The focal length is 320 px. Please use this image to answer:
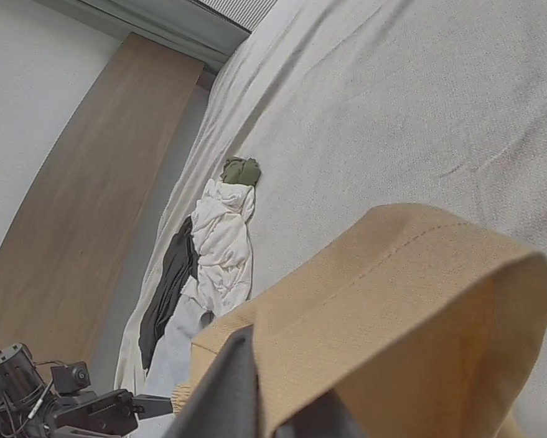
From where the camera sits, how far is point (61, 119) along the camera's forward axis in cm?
108.0

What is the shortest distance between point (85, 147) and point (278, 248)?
972 mm

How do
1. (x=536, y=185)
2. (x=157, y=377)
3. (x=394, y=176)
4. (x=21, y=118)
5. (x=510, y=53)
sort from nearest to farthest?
(x=536, y=185), (x=510, y=53), (x=394, y=176), (x=157, y=377), (x=21, y=118)

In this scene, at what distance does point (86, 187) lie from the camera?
1.02 metres

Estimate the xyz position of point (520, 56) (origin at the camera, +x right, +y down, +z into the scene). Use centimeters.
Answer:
(19.8, -11.9, 19.6)

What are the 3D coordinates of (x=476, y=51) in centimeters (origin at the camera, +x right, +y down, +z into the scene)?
(18.6, -14.3, 23.6)

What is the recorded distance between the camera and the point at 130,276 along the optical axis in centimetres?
105.9

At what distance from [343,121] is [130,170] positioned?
3.140 ft

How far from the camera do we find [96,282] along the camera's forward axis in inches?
38.27

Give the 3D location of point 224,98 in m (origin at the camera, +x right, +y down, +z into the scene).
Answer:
(-0.173, -0.417, 1.068)

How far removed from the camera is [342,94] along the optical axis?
41.6 centimetres

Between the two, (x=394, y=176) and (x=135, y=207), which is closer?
(x=394, y=176)

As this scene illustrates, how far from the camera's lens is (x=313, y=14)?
628 millimetres

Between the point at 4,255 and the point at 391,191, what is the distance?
111.2 cm

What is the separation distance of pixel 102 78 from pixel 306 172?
3.769 feet

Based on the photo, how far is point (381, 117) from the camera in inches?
13.08

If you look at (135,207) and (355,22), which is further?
(135,207)

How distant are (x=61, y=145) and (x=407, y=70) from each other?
115.3 cm

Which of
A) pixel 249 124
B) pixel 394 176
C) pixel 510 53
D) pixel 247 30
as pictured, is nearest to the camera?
pixel 510 53

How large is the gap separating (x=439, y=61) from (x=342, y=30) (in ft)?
0.86

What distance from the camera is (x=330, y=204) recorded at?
1.202 ft

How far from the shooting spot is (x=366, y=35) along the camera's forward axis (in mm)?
405
